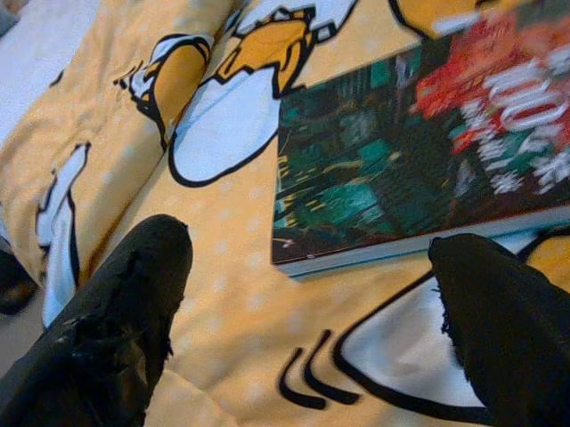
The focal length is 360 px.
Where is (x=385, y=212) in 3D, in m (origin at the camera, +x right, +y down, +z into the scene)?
(0.050, 0.000, 0.177)

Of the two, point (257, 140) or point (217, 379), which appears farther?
point (257, 140)

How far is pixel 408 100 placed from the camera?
207mm

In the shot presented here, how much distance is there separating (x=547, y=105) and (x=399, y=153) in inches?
2.67

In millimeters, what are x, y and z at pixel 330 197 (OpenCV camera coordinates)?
(26, -8, 198)

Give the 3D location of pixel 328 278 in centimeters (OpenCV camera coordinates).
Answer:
(2.3, 3.5, 18.7)

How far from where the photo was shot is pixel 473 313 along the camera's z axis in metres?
0.080

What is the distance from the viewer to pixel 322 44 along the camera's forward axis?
0.275 meters

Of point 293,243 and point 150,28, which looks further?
point 150,28

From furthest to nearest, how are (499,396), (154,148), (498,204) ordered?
(154,148) > (498,204) > (499,396)

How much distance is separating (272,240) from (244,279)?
0.032m

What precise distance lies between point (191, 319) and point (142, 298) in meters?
0.163

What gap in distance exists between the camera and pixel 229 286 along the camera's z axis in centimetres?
21.8

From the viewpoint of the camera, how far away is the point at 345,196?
19.3 cm

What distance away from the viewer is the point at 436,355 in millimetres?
147

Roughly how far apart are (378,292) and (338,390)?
0.157 feet

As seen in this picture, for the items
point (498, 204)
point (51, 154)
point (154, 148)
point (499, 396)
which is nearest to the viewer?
point (499, 396)

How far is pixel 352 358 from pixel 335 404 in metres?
0.021

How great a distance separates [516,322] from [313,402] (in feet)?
0.415

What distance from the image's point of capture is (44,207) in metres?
0.333

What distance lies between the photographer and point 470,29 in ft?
0.698

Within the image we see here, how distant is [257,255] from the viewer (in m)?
0.217

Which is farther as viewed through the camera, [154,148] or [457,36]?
[154,148]
